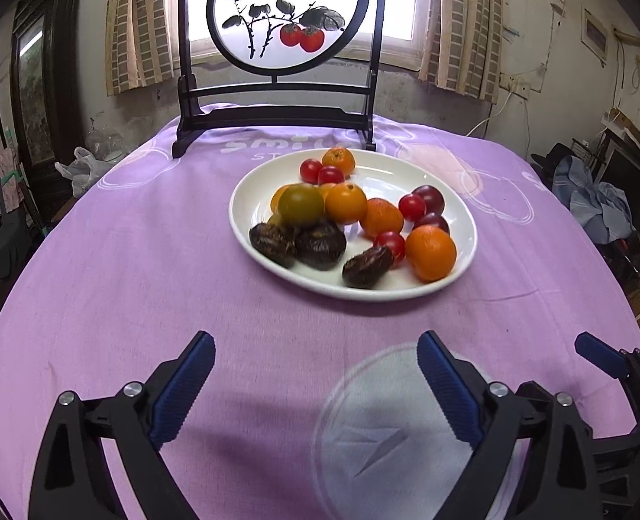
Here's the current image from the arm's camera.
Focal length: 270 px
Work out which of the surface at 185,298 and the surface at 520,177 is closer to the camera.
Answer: surface at 185,298
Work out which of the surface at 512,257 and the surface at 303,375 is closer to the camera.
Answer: surface at 303,375
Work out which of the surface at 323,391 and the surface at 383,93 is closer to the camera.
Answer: surface at 323,391
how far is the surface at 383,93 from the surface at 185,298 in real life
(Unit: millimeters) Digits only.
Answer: 1066
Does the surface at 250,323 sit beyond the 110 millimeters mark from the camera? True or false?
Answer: true
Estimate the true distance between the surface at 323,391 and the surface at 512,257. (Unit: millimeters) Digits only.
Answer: 272
